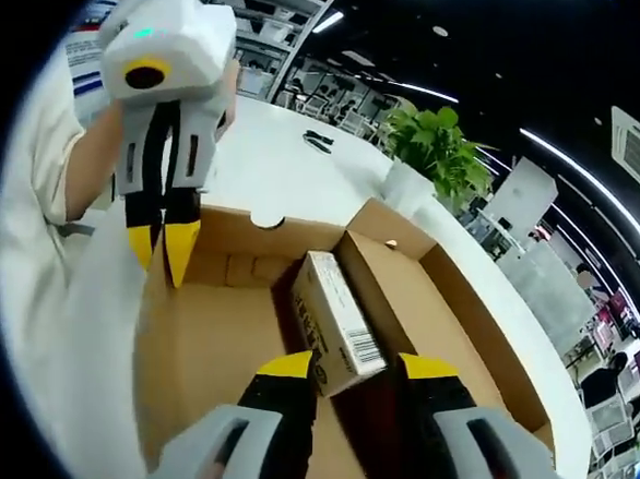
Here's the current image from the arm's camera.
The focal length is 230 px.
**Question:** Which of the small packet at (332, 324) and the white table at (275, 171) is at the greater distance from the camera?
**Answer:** The white table.

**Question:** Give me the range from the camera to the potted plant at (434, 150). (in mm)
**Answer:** Approximately 508 mm.

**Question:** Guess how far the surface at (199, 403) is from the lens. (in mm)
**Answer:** Approximately 121 mm.

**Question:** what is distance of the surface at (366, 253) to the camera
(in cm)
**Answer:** Approximately 20.1 cm.

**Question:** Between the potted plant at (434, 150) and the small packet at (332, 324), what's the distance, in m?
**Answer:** Approximately 0.535 m.

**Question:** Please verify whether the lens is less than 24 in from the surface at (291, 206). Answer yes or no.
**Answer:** Yes.

